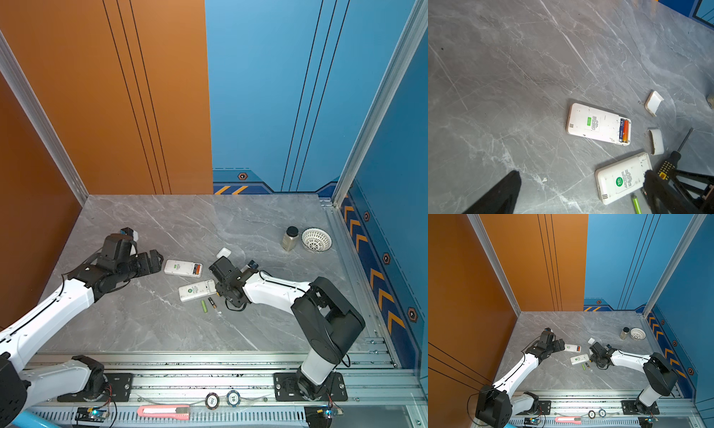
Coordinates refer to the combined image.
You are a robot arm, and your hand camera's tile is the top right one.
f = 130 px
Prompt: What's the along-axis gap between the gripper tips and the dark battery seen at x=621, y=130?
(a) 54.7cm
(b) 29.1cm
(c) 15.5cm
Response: c

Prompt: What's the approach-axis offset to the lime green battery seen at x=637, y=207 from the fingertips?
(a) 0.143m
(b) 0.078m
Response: b

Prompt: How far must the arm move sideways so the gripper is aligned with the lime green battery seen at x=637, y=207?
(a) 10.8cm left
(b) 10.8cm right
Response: b

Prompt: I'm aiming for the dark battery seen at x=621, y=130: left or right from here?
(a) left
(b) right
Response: b

